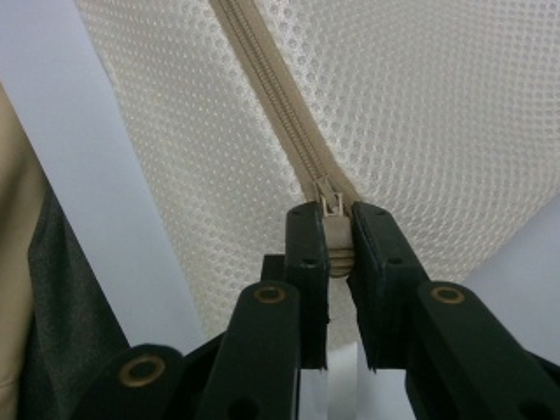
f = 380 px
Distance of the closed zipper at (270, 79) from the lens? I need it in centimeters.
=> Somewhere near 10.5 centimeters.
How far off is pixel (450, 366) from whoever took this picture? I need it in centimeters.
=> Maybe 5.4 centimeters.
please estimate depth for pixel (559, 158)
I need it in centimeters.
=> I'd say 13.8 centimeters.
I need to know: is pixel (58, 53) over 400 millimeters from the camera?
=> no
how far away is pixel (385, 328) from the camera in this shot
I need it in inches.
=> Estimated at 3.0 inches.
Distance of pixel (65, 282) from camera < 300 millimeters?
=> yes
